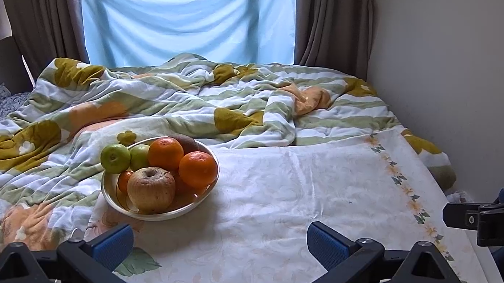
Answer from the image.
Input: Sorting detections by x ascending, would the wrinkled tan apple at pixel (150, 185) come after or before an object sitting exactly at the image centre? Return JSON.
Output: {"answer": "before"}
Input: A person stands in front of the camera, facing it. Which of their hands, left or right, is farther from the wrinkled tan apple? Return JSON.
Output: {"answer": "left"}
